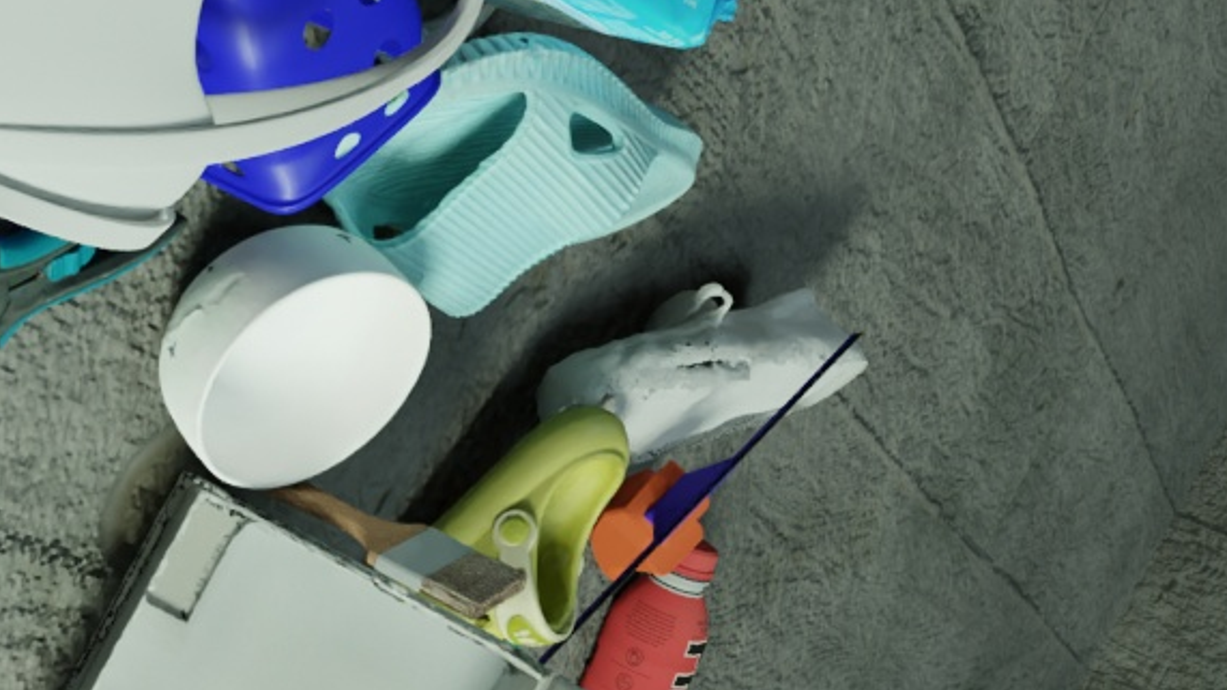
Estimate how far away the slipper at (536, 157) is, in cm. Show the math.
Edges: (622, 82), (422, 299)
True span across the view ≈ 12.2 cm
Span in pixels = √((622 - 422)² + (299 - 82)²) = 295 px
Focal length ≈ 1970 px
Distance from the camera = focal length × true span / span in pixels = 1970 × 12.2 / 295 = 81.5 cm
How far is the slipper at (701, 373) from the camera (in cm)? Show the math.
Edges: (543, 421), (834, 319)
True span across the view ≈ 16.5 cm
Span in pixels = √((834 - 543)² + (421 - 319)²) = 308 px
Distance from the camera = focal length × true span / span in pixels = 1970 × 16.5 / 308 = 105.5 cm
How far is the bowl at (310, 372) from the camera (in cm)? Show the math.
Edges: (157, 352), (429, 352)
True span across the view ≈ 10.4 cm
Span in pixels = 429 - 157 = 272 px
Distance from the camera = focal length × true span / span in pixels = 1970 × 10.4 / 272 = 75.3 cm
